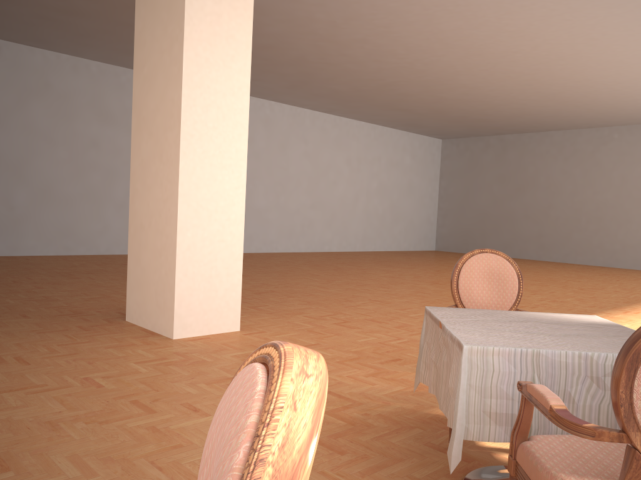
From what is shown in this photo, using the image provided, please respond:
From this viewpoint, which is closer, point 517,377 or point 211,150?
point 517,377

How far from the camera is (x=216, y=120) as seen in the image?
4639mm

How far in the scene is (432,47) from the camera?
9.38m

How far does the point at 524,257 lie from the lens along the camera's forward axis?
696 inches

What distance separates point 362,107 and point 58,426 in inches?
519

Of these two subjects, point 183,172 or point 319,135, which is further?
point 319,135

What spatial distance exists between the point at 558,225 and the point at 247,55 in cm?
1446

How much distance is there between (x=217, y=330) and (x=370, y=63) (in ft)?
24.2

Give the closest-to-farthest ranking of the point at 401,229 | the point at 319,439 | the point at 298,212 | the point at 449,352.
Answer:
the point at 449,352
the point at 319,439
the point at 298,212
the point at 401,229

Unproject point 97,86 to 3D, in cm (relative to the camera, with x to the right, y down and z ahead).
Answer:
(-460, -331, 1147)

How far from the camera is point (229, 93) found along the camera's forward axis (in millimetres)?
4708

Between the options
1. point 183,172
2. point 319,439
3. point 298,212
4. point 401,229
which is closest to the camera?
point 319,439

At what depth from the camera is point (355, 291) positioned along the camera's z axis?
314 inches

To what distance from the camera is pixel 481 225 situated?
1879 centimetres

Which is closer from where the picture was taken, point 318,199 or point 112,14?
point 112,14

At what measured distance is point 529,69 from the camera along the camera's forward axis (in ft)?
34.2

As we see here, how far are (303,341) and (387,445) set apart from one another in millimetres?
2114

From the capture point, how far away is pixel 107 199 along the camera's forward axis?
11777mm

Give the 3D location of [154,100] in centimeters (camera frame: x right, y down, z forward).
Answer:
(-142, -125, 474)

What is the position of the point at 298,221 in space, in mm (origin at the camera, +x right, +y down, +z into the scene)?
(-604, -706, 15527)

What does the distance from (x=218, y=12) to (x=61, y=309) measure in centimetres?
326

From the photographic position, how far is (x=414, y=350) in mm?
4537

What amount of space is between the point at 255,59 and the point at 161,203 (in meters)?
6.85
